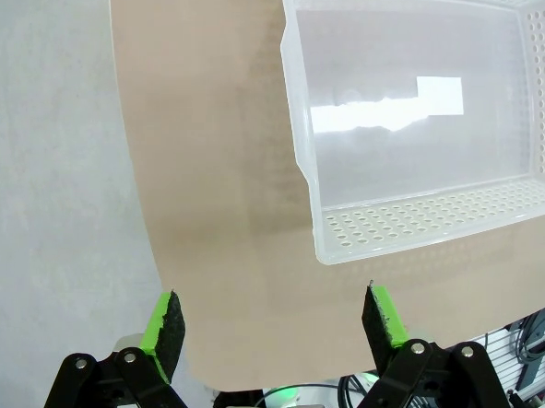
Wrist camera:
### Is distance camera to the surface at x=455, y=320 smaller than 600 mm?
yes

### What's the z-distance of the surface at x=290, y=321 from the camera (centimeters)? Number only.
31.8

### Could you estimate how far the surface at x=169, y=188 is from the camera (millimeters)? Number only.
274

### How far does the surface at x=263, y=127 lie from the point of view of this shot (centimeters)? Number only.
26.6

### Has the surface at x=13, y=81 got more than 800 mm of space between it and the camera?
yes

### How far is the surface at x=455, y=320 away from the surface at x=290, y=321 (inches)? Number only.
7.8

